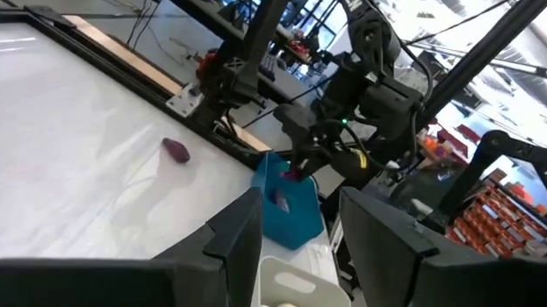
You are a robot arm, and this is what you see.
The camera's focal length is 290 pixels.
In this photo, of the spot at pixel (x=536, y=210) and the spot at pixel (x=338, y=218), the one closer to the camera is the spot at pixel (x=338, y=218).
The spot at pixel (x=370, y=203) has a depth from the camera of 0.088 m.
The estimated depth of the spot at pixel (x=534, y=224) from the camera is 2.949 m.
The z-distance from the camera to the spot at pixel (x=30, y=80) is 0.414 m.
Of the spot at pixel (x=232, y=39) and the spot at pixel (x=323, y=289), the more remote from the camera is the spot at pixel (x=232, y=39).
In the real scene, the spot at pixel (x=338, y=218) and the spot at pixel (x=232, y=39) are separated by 0.829 m, point to point.
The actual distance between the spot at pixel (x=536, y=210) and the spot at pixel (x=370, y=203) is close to 4.076 m.
